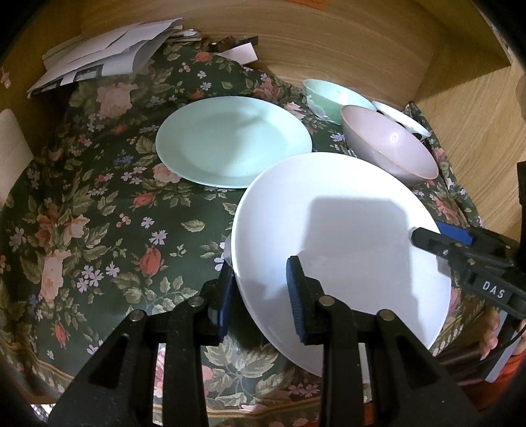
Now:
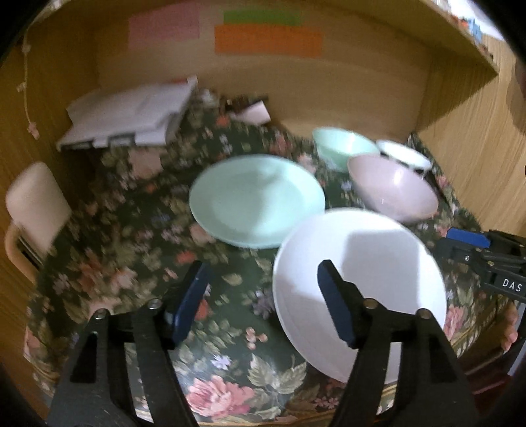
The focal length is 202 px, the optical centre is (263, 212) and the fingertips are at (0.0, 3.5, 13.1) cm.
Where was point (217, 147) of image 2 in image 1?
[195, 84]
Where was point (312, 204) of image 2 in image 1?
[296, 148]
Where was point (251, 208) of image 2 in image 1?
[226, 148]
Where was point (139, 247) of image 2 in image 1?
[96, 191]
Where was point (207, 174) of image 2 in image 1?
[180, 112]
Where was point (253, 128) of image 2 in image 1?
[236, 66]
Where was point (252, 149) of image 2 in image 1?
[233, 88]
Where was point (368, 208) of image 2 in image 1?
[360, 158]
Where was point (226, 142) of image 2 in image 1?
[205, 79]
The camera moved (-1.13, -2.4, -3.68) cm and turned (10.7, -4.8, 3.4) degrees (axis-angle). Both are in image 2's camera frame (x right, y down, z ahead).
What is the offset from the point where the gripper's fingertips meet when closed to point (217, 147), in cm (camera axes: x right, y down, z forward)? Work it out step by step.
Match in image 1: (195, 84)
Lens distortion: too large to triangulate
Depth by eye ≈ 28.9 cm
Right of the camera ≈ -6.8 cm
Down from the camera ≈ -9.8 cm
From the fingertips = (right, down, depth) - fingertips = (-6.8, -9.8, 28.9) - (0.0, 3.5, 13.1) = (-6.8, -13.3, 15.8) cm
If I closed now, would that point be between the fingertips? no
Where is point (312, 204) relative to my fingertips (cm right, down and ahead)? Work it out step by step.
Match in image 1: (296, 148)
Lens distortion: too large to triangulate
Depth by eye ≈ 26.9 cm
Right of the camera ≈ 6.7 cm
Down from the camera ≈ -1.1 cm
From the fingertips = (right, down, depth) - fingertips = (6.7, -1.1, 26.9) - (0.0, 3.5, 13.1) = (6.7, -4.6, 13.8) cm
If I closed now, would that point be between the fingertips? no
